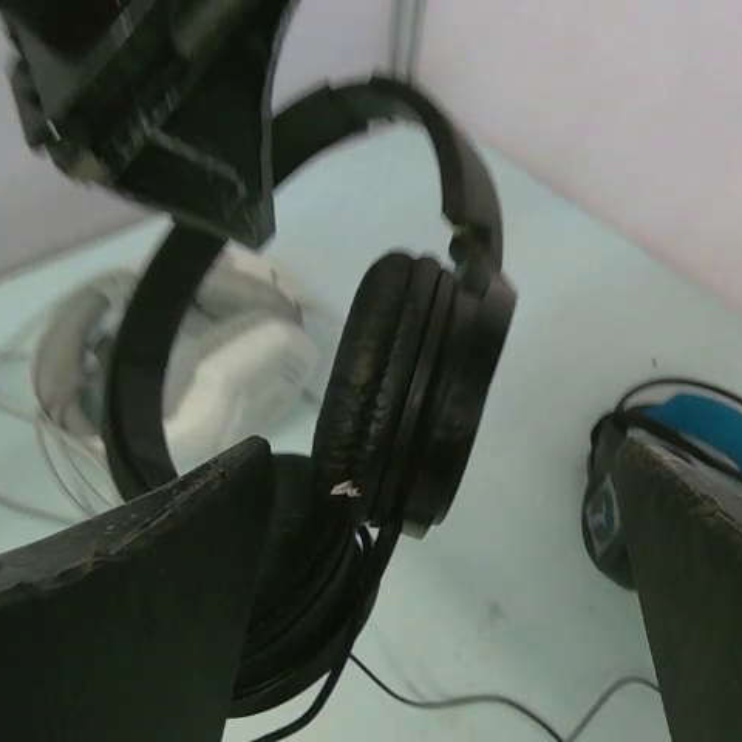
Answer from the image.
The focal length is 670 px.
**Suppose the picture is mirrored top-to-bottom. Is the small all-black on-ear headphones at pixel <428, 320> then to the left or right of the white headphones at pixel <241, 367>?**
Right

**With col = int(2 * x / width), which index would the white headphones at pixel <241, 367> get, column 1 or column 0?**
Column 0

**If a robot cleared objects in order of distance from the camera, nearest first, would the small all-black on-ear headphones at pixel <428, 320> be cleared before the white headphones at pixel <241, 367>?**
Yes

